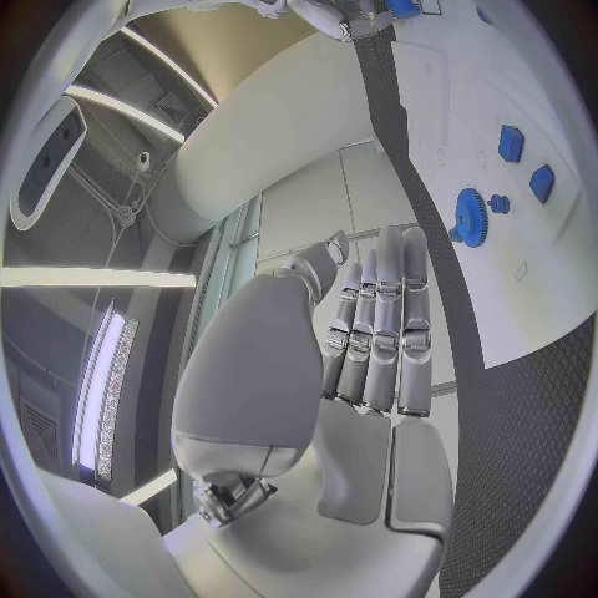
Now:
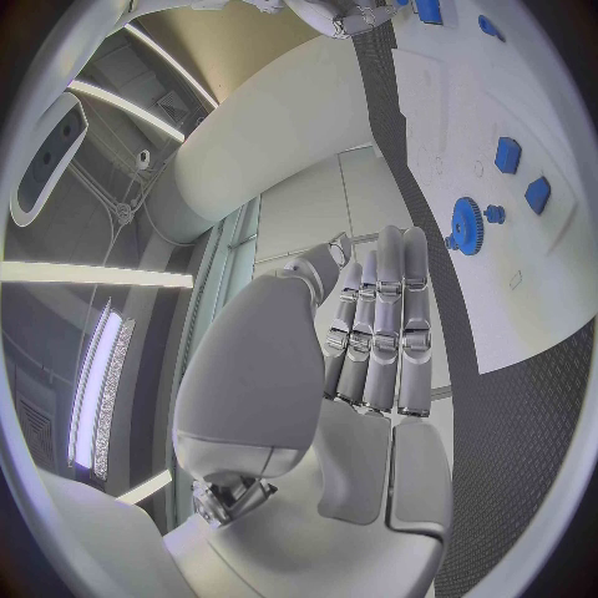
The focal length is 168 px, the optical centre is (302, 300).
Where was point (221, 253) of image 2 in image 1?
[223, 252]
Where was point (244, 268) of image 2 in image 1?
[247, 267]
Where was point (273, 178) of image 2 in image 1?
[274, 176]
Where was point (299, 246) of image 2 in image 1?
[301, 243]
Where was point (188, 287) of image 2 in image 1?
[191, 287]
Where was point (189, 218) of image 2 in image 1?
[191, 219]
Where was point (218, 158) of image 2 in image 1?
[219, 158]
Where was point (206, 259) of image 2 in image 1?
[208, 259]
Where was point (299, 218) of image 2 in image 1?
[301, 215]
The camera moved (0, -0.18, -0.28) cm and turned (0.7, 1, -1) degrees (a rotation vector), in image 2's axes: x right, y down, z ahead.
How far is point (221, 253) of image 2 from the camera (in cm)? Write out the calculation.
Match in image 1: (223, 252)
Lens distortion: too large to triangulate
Estimated depth ~ 153.1 cm
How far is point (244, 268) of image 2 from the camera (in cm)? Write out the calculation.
Match in image 1: (247, 267)
Lens distortion: small
Without the rotation = (247, 267) rotated by (-0.7, -1, 1) degrees = (244, 268)
Disparity in x = 244 - 244 = 0 px, too small to triangulate
Estimated depth ~ 144.7 cm
